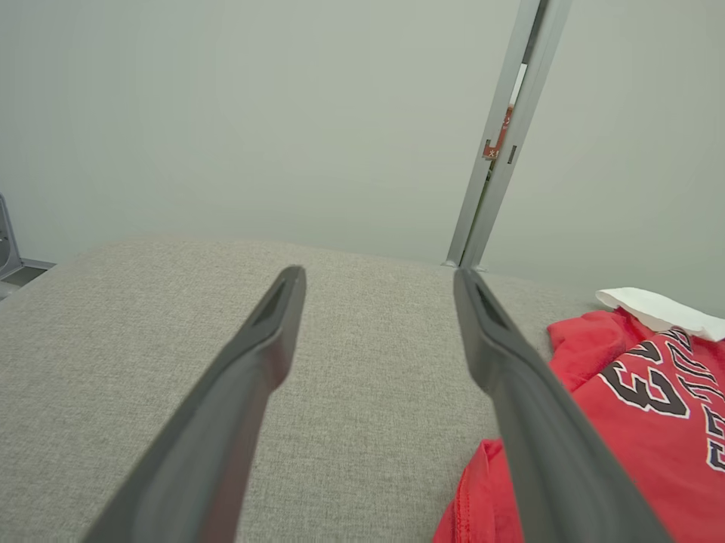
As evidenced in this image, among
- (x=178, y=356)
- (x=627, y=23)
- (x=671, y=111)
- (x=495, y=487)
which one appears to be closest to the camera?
(x=495, y=487)

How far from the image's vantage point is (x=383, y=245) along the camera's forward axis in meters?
0.788

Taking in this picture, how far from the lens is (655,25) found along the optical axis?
22.86 inches

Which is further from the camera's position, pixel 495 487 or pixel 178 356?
pixel 178 356

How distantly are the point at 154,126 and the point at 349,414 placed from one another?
0.693 meters

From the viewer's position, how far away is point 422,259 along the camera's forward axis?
0.798 meters

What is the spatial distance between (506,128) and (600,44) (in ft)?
0.659

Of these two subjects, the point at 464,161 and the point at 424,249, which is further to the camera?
the point at 424,249

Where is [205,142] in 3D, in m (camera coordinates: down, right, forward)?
(-0.250, -0.301, 0.697)

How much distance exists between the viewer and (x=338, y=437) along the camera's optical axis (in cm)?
23.4

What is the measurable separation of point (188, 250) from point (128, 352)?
0.560 feet

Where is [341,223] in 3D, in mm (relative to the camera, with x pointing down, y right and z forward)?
(-102, -44, 768)

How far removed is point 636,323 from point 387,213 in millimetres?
477

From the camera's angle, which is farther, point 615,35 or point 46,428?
point 615,35

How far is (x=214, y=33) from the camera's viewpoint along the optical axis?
0.610 m

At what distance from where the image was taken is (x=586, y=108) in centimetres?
64.8

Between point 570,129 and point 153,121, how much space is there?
784mm

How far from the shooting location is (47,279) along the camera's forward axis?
1.166ft

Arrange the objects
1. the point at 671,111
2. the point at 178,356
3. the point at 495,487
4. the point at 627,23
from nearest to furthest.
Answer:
1. the point at 495,487
2. the point at 178,356
3. the point at 627,23
4. the point at 671,111

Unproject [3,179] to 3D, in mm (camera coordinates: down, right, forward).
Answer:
(-193, -755, 742)

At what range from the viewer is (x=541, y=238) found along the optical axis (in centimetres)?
77.0

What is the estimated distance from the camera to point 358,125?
676 millimetres

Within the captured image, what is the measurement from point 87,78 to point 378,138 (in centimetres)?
54.6
